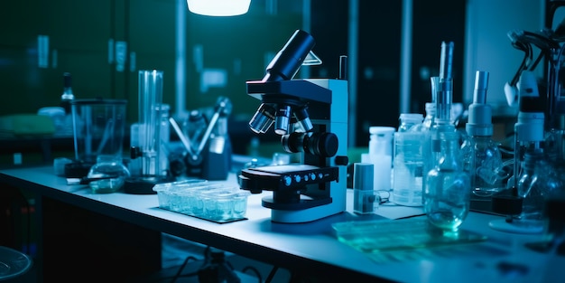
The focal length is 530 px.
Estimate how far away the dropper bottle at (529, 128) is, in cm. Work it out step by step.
Edge pixels: (522, 71), (517, 187)
Actual size ≈ 24.6 cm
Size in pixels = √((522 − 517)² + (187 − 71)²) = 116 px
Depth = focal length × actual size / size in pixels = 530 × 24.6 / 116 = 112.4 cm
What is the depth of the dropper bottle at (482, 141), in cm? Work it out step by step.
Edge pixels: (476, 71), (495, 192)
Actual size ≈ 30.9 cm
Size in pixels = √((495 − 476)² + (192 − 71)²) = 122 px
Depth = focal length × actual size / size in pixels = 530 × 30.9 / 122 = 134.2 cm
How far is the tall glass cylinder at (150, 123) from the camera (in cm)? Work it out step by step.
Edge pixels: (150, 70), (150, 177)
Actual size ≈ 33.6 cm
Size in pixels = 177 − 70 = 107 px
Depth = focal length × actual size / size in pixels = 530 × 33.6 / 107 = 166.4 cm
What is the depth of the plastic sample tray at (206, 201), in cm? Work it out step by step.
Edge pixels: (152, 188), (246, 210)
Actual size ≈ 22.3 cm
Size in pixels = √((246 − 152)² + (210 − 188)²) = 97 px
Depth = focal length × actual size / size in pixels = 530 × 22.3 / 97 = 121.8 cm
